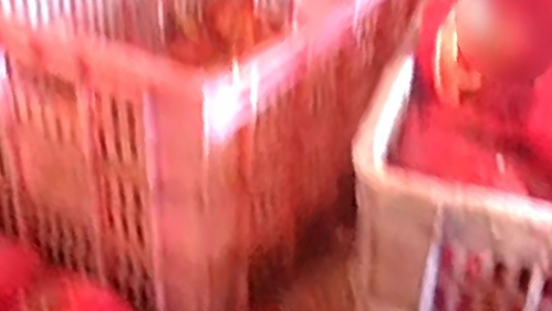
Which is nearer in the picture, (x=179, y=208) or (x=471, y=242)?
(x=471, y=242)

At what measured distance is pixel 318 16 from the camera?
1081 millimetres

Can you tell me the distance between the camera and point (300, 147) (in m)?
0.715

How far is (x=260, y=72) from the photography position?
0.591 metres

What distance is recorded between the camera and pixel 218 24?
105.9cm

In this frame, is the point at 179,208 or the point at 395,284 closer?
the point at 395,284

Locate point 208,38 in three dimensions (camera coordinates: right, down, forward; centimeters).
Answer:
(-8.8, -15.4, 104.9)

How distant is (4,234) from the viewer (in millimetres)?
791

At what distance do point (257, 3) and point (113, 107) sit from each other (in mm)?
543

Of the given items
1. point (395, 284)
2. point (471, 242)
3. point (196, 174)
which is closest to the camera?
point (471, 242)

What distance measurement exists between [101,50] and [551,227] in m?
0.335

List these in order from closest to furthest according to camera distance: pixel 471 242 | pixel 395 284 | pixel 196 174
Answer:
pixel 471 242, pixel 395 284, pixel 196 174

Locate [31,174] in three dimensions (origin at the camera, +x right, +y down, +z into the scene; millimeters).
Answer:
(-220, 16, 734)

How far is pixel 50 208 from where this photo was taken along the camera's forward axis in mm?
749

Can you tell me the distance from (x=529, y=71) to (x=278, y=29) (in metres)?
0.521

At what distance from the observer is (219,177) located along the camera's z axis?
0.624 m

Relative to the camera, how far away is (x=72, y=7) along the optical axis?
34.42 inches

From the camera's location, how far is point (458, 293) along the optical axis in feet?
1.730

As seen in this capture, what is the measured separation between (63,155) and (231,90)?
0.193 meters

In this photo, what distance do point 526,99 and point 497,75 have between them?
31mm

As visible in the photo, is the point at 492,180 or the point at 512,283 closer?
the point at 512,283

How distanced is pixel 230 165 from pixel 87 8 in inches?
14.52

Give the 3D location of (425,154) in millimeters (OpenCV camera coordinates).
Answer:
(113, -1, 602)
